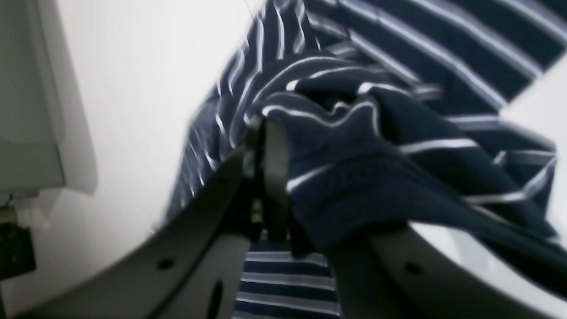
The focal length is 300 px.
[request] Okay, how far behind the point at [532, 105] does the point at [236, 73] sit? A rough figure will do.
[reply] 16 centimeters.
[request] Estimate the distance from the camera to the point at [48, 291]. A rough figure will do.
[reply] 78 centimeters.
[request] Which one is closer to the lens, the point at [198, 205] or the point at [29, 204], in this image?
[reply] The point at [198, 205].
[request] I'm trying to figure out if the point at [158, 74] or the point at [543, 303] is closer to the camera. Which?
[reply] The point at [543, 303].
